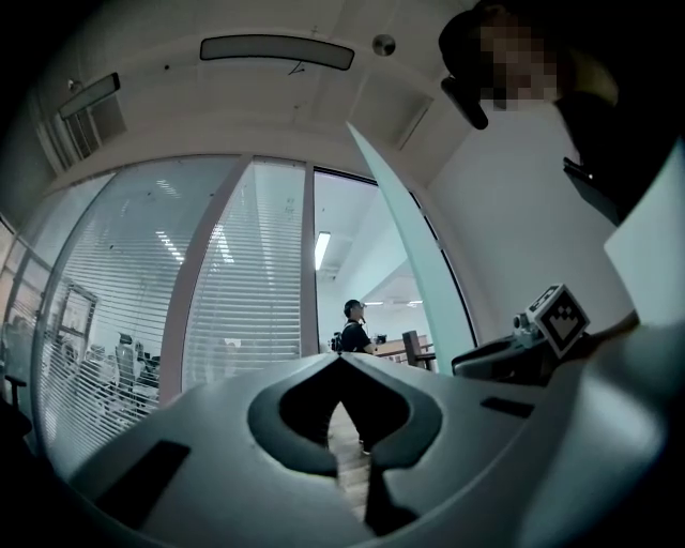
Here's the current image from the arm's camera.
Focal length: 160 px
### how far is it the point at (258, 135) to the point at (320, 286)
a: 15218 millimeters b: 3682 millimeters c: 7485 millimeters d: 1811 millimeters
b

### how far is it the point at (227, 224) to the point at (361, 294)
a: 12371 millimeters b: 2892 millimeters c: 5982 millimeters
b

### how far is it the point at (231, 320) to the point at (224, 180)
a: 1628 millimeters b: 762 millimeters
b

